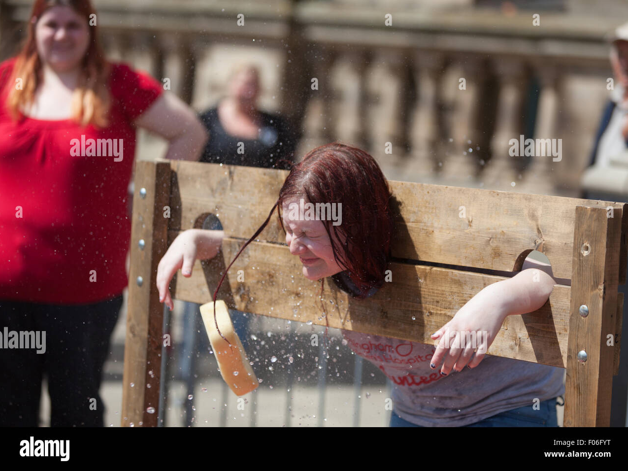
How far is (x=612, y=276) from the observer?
2.13 metres

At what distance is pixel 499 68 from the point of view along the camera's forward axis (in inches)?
365

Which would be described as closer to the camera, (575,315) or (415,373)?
(575,315)

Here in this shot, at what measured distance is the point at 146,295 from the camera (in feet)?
10.1

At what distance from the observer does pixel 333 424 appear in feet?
14.4

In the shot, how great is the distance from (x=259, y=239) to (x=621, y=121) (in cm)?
310

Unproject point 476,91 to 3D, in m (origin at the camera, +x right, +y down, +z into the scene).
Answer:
(2.00, -1.77, 9.25)

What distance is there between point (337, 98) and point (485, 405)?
7.07m

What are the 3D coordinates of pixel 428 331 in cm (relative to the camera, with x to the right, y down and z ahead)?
(37, 31, 241)

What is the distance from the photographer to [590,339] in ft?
6.91

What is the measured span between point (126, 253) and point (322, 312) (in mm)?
1160

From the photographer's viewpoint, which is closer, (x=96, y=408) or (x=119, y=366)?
(x=96, y=408)

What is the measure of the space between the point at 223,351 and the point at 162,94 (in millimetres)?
1339

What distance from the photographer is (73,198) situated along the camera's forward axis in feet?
10.3

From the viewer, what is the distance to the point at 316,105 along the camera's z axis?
386 inches

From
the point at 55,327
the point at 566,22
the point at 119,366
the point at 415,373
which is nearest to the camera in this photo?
the point at 415,373

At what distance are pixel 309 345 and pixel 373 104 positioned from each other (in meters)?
6.29

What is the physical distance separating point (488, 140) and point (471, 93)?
684mm

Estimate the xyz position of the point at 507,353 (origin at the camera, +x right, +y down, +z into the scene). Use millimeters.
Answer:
(593, 363, 2300)

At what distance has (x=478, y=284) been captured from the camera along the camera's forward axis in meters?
2.30

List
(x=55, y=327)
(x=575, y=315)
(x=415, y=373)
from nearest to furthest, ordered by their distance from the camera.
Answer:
(x=575, y=315) < (x=415, y=373) < (x=55, y=327)

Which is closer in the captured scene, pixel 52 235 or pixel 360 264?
pixel 360 264

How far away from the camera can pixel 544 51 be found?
922cm
